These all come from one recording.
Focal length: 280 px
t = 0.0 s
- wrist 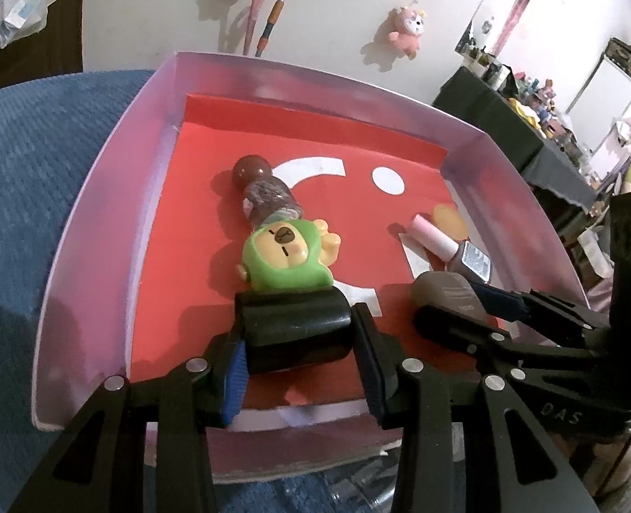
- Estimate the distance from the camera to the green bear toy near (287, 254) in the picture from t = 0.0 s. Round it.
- 13 cm
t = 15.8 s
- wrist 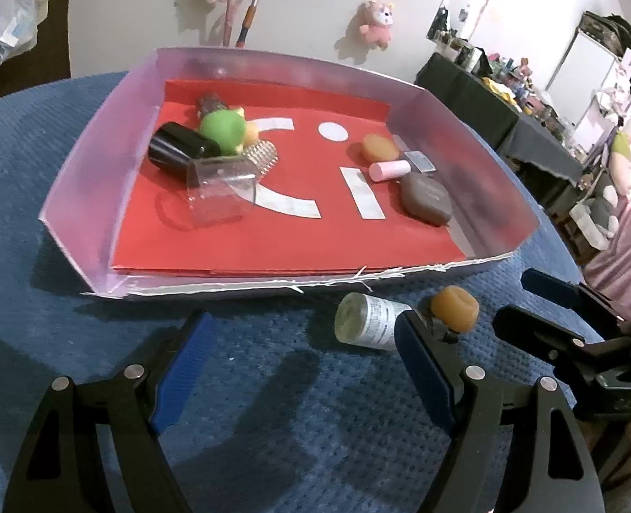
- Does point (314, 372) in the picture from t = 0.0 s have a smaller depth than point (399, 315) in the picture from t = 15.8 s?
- nope
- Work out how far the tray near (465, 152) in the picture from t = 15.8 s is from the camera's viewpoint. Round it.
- 25 cm
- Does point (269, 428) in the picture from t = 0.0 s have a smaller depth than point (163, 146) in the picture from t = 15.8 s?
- yep
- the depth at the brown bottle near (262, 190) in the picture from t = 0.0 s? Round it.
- 15 cm
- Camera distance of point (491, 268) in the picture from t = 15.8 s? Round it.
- 23 cm
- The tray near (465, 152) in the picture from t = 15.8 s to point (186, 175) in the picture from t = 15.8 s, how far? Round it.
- 26 cm
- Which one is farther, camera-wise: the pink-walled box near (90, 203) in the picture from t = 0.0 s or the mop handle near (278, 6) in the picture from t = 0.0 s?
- the mop handle
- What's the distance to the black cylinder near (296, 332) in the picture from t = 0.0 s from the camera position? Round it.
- 10 cm
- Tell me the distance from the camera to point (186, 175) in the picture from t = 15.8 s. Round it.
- 16 cm
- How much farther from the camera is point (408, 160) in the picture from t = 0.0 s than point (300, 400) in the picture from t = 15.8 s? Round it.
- 13 cm
